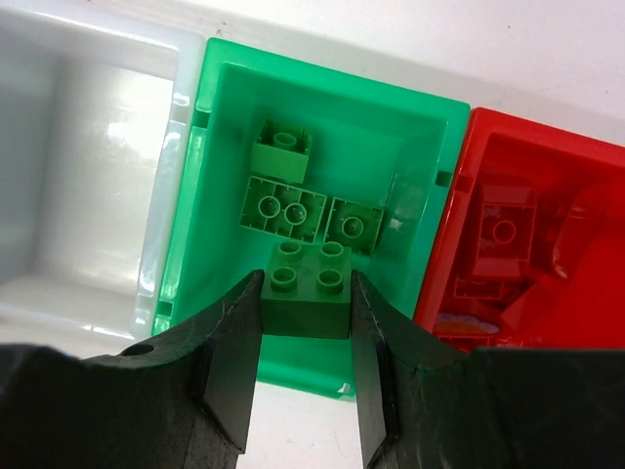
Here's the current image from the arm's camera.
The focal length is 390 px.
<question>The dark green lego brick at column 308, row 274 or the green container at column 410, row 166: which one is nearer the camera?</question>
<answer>The dark green lego brick.</answer>
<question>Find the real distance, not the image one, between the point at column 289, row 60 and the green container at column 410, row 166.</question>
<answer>3.5 in.</answer>
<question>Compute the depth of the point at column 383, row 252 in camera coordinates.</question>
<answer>8.9 in.</answer>
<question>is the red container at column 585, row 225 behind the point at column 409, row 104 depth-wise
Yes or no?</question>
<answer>Yes.</answer>
